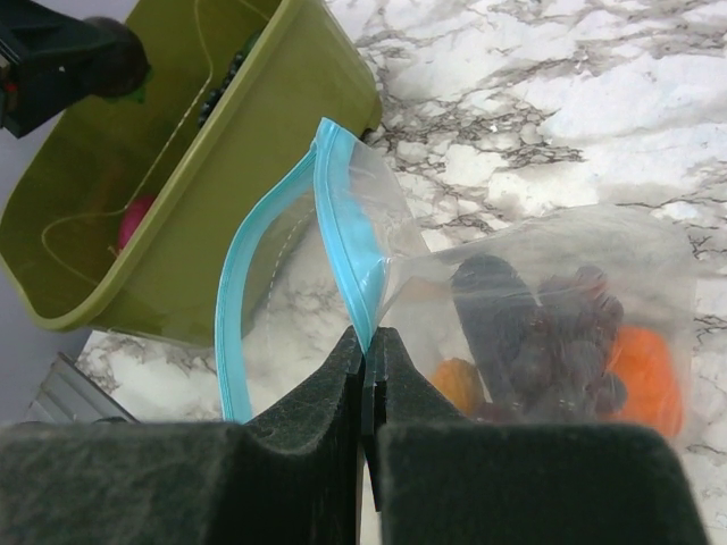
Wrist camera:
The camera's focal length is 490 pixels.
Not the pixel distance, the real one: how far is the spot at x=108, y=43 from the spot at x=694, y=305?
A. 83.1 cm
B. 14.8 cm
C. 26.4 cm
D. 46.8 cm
D
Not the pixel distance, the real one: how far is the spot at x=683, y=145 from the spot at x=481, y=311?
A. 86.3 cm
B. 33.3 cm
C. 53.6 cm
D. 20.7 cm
D
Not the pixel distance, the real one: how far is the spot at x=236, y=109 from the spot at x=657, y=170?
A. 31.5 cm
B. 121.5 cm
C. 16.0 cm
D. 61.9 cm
A
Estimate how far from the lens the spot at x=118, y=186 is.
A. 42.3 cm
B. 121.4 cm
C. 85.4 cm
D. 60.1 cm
D
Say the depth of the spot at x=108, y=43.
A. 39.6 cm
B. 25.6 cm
A
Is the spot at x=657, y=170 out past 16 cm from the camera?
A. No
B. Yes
B
